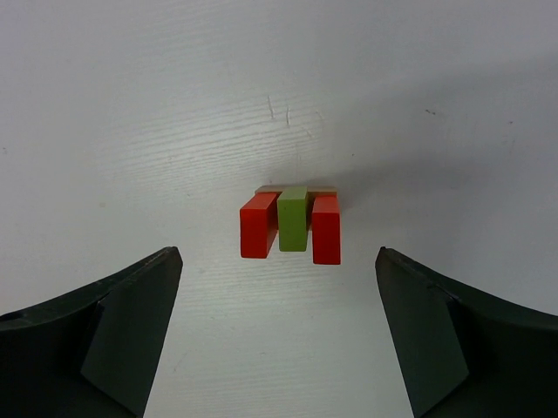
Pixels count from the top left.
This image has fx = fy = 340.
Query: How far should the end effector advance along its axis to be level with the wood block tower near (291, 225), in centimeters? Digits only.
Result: 2.0
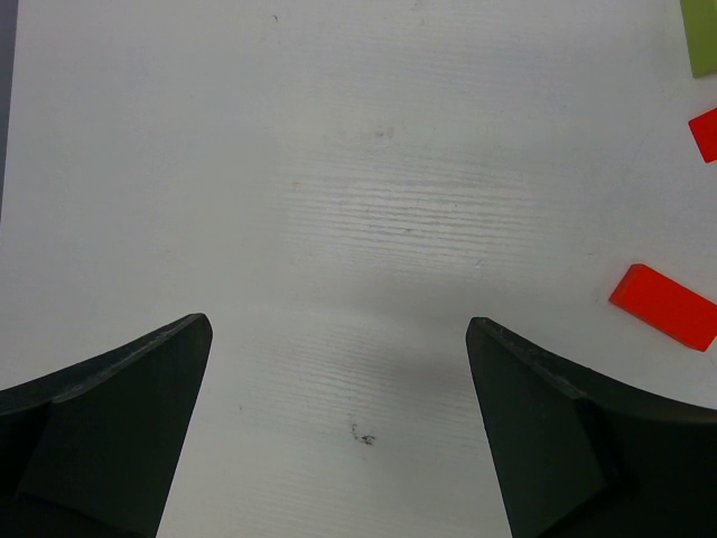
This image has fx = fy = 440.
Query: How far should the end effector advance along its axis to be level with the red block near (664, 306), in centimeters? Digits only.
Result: 5.1
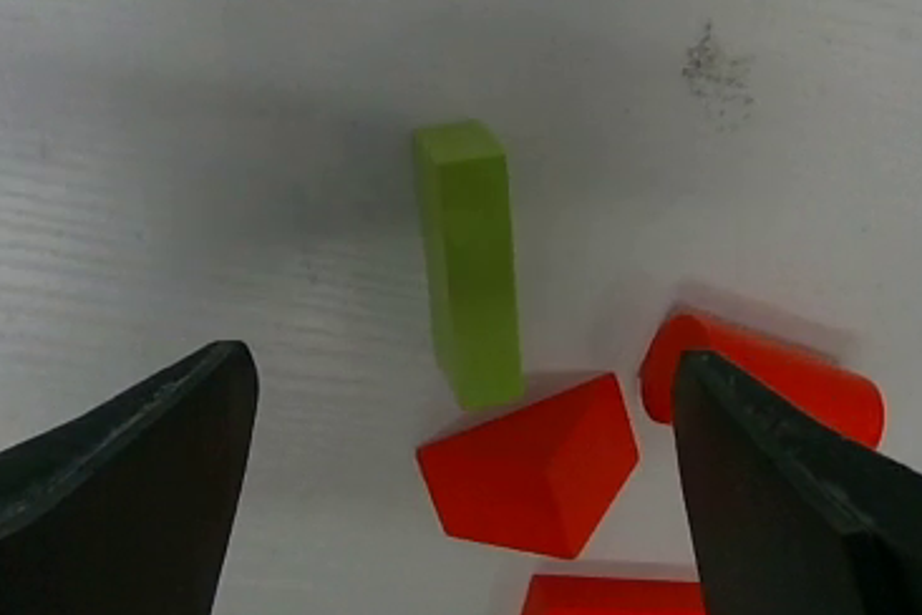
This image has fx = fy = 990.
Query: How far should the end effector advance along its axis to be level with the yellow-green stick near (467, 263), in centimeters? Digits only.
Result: 2.8
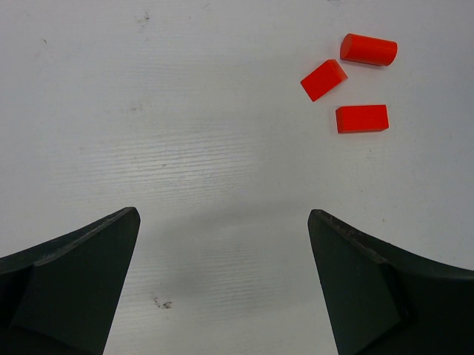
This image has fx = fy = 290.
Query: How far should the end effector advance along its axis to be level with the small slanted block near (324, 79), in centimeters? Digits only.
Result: 17.5
